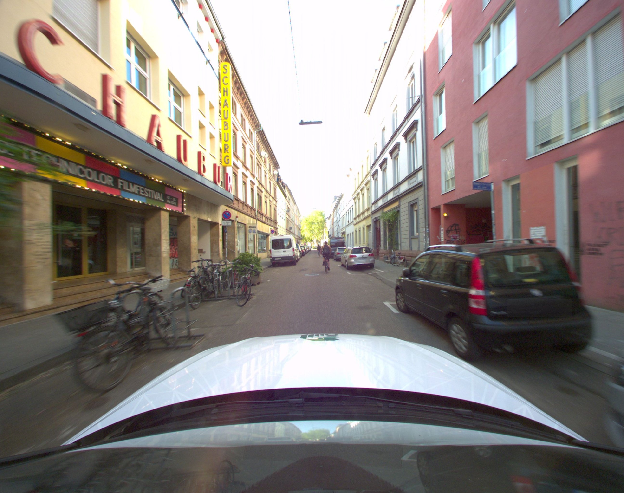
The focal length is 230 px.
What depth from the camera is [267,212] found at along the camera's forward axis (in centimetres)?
3040

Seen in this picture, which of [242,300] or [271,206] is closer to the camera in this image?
[242,300]

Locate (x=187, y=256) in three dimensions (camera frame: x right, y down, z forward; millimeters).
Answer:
(-6193, 534, 11201)

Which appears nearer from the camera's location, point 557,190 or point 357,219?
point 557,190

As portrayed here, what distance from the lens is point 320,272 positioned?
12935mm

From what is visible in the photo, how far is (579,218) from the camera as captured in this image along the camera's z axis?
5.09 metres

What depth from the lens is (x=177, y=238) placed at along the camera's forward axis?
1111cm

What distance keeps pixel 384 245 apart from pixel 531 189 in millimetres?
13472

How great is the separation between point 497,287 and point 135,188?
995cm

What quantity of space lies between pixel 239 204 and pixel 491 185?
654 inches

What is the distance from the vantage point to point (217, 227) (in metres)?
14.5

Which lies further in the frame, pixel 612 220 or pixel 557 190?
pixel 557 190

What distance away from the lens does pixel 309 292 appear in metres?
7.57

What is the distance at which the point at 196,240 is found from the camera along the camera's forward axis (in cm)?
1172

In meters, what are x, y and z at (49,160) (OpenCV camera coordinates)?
(-2.44, -0.76, 2.13)

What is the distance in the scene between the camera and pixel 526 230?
6384 mm

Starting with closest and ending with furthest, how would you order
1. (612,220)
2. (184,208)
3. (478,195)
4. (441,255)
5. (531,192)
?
(441,255) < (612,220) < (531,192) < (478,195) < (184,208)

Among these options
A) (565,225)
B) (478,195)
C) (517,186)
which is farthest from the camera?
(478,195)

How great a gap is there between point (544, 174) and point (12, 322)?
12.1 meters

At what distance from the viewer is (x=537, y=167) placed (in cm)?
602

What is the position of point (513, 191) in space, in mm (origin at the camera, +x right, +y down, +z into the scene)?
(6052, -1639, 7178)

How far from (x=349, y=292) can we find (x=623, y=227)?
6.00 metres

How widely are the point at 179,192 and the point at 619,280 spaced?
1359 cm
